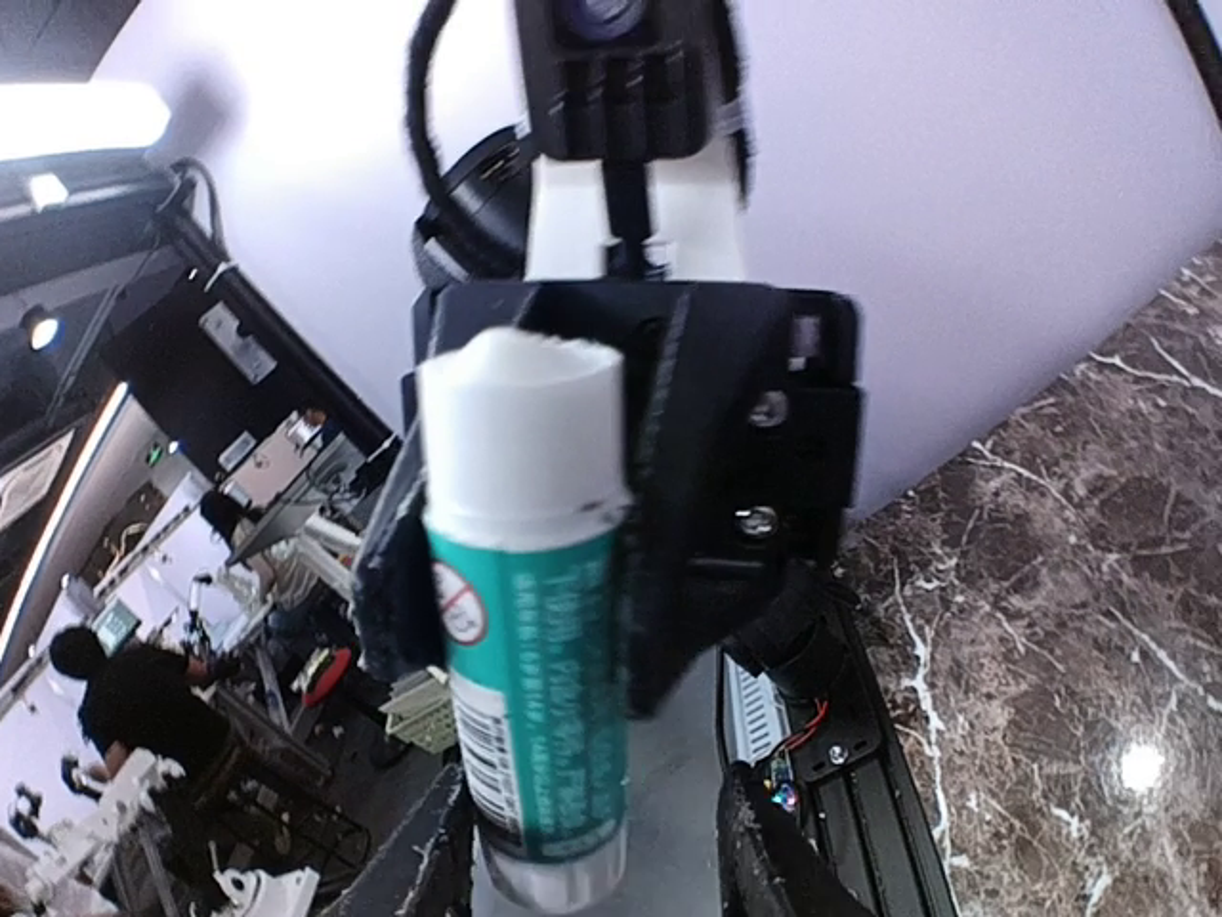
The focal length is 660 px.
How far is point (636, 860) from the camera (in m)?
0.481
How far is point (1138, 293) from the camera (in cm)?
52.5
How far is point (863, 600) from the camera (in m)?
0.543
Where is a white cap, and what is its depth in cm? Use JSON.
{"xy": [520, 409], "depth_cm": 6.0}
